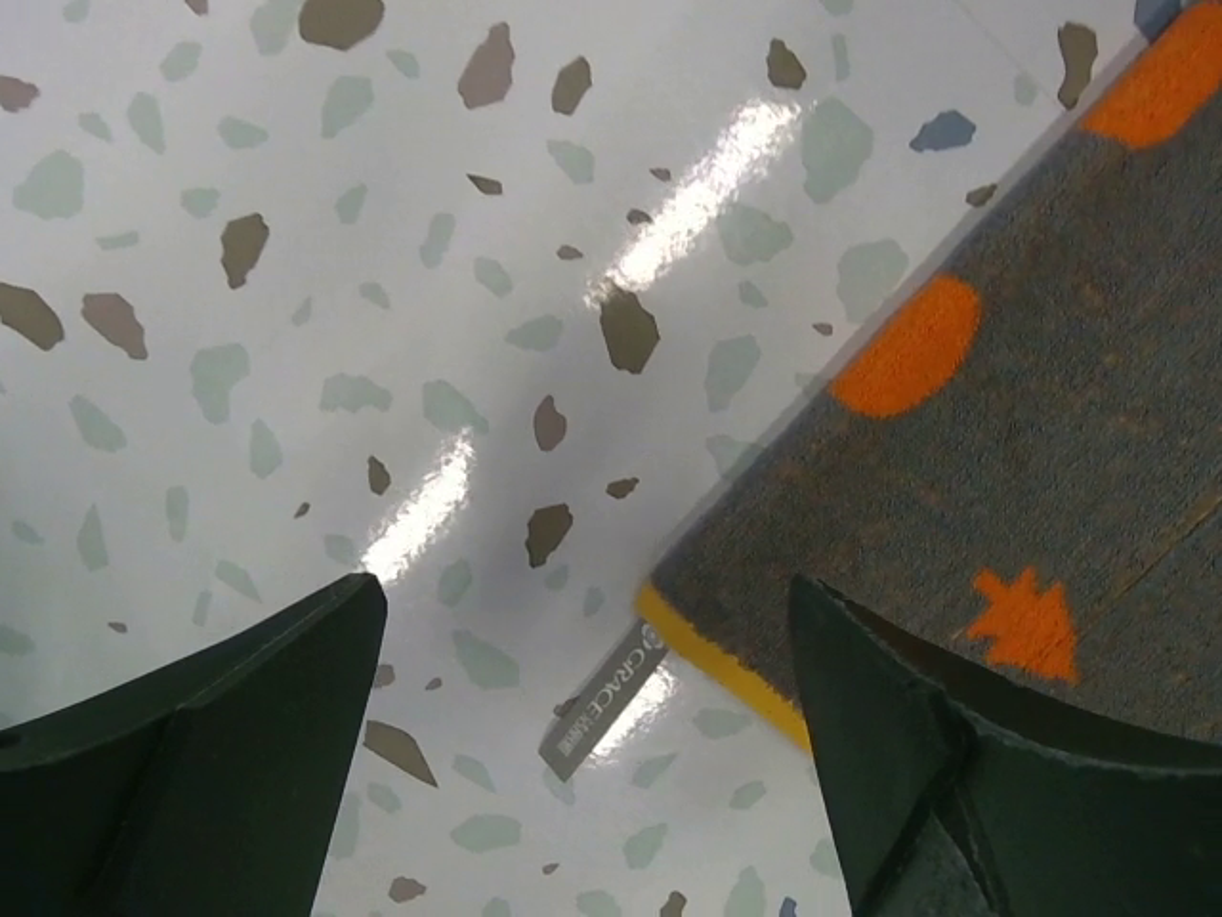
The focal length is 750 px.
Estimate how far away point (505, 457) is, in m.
0.198
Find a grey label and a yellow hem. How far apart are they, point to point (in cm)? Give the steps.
Grey label: pixel (608, 692), depth ≈ 21.0 cm
Yellow hem: pixel (655, 610), depth ≈ 20.2 cm
Difference in the image plane ≈ 2.8 cm
Depth difference = 21.0 - 20.2 = 0.8 cm
Straight-line distance = sqrt(difference in the image plane^2 + depth difference^2) = sqrt(2.8^2 + 0.8^2) = 2.9 cm
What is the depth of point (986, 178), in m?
0.184
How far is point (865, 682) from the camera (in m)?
0.102
